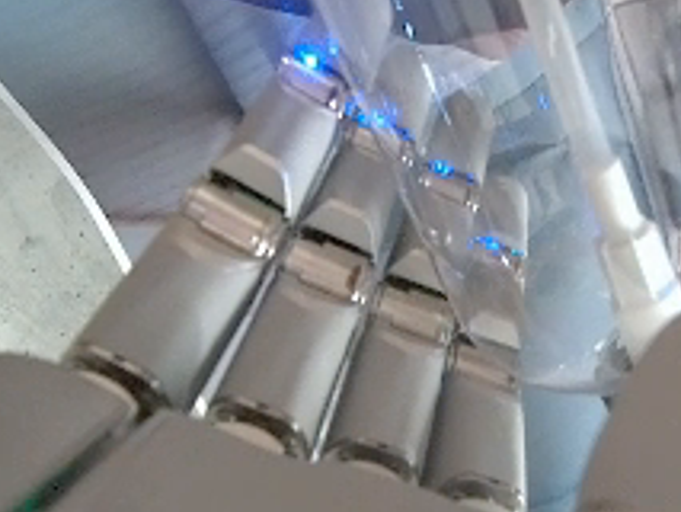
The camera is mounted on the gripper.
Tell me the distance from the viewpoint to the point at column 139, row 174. 0.478 metres
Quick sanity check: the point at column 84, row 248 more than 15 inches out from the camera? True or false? true
